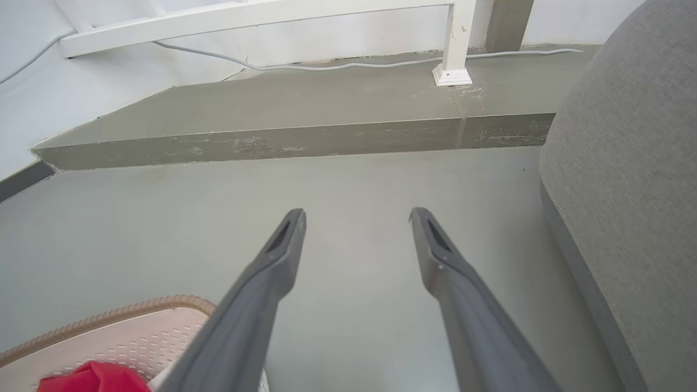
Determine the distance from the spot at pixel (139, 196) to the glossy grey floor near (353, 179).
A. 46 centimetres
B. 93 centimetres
A. 46 centimetres

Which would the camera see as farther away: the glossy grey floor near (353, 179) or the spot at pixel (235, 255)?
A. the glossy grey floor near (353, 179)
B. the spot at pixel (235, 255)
A. the glossy grey floor near (353, 179)

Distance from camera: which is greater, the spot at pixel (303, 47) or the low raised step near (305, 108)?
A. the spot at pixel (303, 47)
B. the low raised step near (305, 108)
A. the spot at pixel (303, 47)

